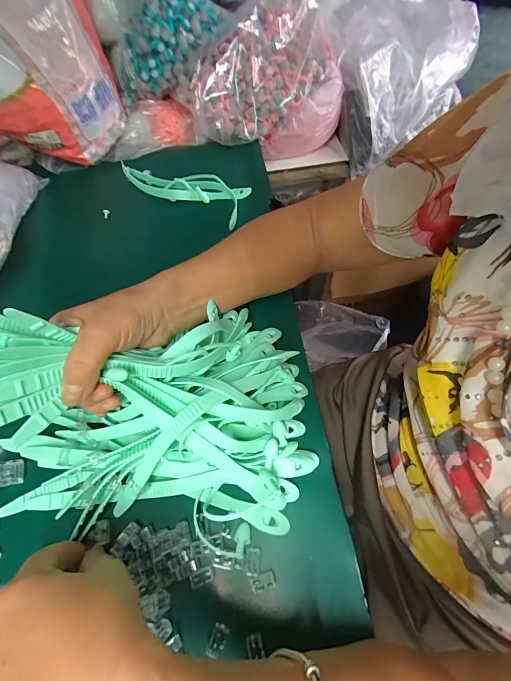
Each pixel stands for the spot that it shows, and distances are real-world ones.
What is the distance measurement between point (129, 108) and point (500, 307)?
584mm

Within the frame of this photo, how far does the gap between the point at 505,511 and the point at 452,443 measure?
5.9cm

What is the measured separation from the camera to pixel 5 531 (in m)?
0.264

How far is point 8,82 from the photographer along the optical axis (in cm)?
40.1

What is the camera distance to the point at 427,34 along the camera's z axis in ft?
1.933

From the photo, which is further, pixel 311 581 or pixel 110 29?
pixel 110 29

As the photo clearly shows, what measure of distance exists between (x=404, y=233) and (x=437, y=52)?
543mm

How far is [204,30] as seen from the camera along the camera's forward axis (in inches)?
18.68

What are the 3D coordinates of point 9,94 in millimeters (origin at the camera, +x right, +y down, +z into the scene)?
(-299, -299, 403)

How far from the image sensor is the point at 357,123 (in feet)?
1.885

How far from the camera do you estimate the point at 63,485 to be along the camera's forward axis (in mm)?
269

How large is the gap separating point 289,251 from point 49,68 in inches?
15.35

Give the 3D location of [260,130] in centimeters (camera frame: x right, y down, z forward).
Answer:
(0.7, -31.6, 50.0)

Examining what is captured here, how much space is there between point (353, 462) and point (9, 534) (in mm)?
348

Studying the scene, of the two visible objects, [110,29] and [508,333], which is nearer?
[508,333]

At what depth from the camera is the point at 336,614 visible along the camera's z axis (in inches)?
8.99

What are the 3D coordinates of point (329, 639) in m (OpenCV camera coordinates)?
(0.050, 0.200, 0.221)

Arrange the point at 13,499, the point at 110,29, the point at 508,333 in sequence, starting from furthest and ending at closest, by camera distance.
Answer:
the point at 110,29 > the point at 13,499 > the point at 508,333

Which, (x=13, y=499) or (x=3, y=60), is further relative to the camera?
(x=3, y=60)

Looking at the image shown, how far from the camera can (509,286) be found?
206 millimetres

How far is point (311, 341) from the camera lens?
947 mm

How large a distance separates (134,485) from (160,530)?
0.042 meters

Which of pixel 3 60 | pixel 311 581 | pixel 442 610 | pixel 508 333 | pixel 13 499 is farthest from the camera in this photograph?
pixel 3 60
